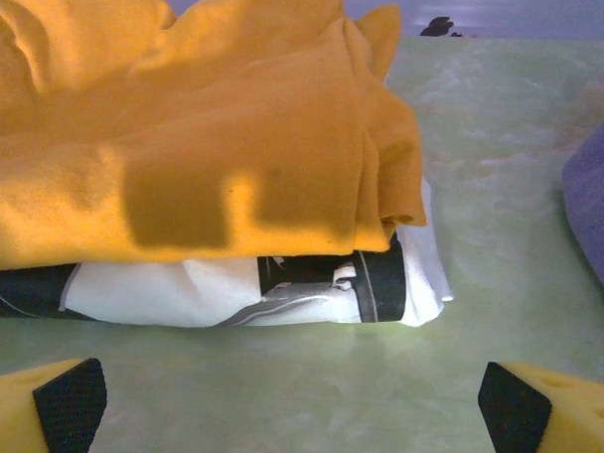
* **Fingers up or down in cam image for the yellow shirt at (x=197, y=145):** up
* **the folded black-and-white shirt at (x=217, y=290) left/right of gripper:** left
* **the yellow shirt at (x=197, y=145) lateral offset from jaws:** left by 1.3 inches
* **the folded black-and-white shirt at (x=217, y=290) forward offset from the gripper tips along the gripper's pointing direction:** 2.2 inches
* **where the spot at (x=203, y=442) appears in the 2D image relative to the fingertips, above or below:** below
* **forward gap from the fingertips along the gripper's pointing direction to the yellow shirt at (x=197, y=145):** 2.5 inches
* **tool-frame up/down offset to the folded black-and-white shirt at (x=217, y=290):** down by 0.9 inches
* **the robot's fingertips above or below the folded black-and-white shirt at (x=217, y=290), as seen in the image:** below
